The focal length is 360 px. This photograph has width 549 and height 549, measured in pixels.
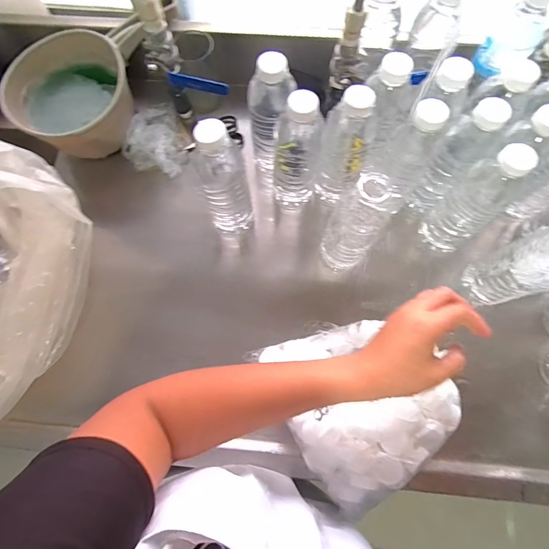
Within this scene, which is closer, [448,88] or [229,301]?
[448,88]

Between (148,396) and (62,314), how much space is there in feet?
0.603

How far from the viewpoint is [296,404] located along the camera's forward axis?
1.130 ft

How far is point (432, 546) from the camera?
1233 mm

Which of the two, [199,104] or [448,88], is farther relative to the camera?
[199,104]

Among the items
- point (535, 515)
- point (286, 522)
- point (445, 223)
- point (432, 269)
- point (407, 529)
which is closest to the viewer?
point (286, 522)

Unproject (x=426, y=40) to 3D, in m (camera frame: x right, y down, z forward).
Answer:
(0.200, -0.309, 0.471)

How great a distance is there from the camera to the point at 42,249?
16.43 inches

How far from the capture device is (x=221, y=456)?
0.456 m

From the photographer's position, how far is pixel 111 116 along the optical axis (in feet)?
1.670

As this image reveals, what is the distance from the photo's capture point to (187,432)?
0.330m

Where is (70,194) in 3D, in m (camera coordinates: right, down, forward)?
(-0.222, -0.087, 0.385)

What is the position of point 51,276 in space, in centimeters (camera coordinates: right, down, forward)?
(-25.3, 0.2, 40.4)

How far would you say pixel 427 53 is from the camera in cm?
48.4

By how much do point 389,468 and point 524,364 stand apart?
0.243 metres

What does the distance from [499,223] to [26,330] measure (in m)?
0.647

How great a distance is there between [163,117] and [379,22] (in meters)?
0.352

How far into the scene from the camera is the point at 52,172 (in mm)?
401

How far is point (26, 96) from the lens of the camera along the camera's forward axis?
0.536 meters

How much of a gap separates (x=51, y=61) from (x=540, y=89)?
0.685 metres

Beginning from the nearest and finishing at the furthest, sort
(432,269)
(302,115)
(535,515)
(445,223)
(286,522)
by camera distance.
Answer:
1. (286,522)
2. (302,115)
3. (445,223)
4. (432,269)
5. (535,515)

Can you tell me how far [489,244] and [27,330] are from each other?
0.639 meters

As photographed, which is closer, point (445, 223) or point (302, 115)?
point (302, 115)
